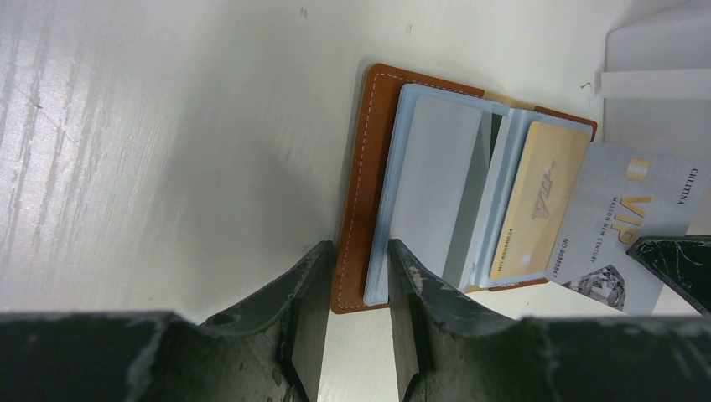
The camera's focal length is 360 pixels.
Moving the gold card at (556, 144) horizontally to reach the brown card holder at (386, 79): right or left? Left
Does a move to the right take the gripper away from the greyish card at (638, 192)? No
